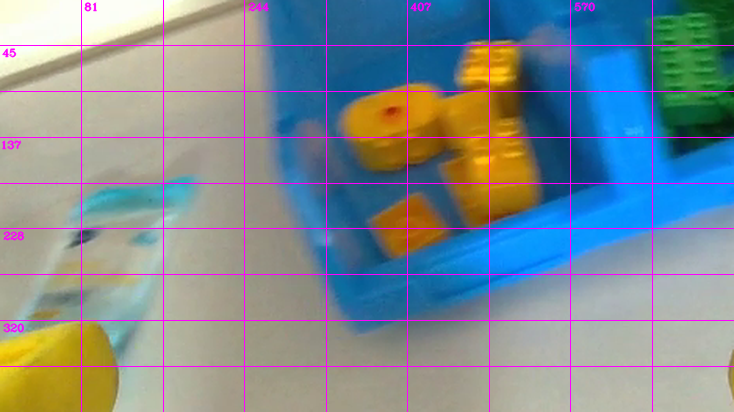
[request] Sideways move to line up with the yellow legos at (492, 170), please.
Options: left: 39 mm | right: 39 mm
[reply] right: 39 mm
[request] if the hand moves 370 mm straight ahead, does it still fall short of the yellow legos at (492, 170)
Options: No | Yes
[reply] No
